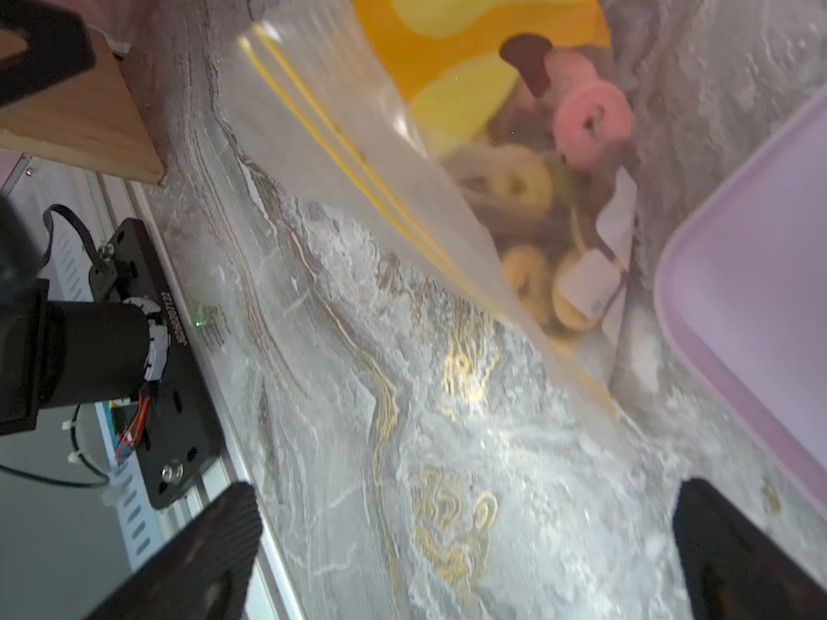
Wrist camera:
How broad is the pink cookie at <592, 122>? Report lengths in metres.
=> 0.030 m.
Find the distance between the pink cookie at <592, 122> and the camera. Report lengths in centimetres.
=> 17.0 cm.
